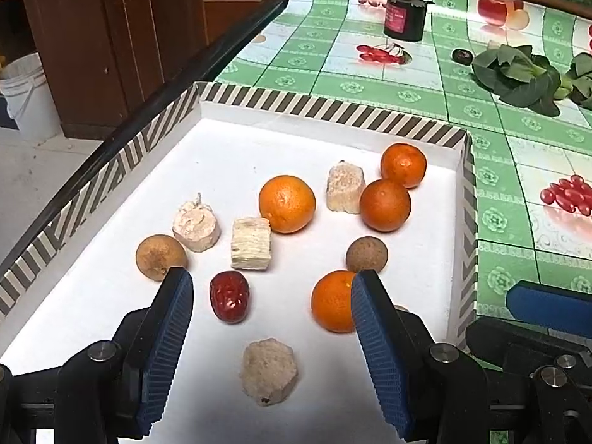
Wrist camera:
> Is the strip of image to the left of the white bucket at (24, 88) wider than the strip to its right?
No
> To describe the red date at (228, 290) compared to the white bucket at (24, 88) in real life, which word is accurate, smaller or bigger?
Smaller
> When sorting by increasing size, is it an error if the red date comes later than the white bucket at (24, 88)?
Yes
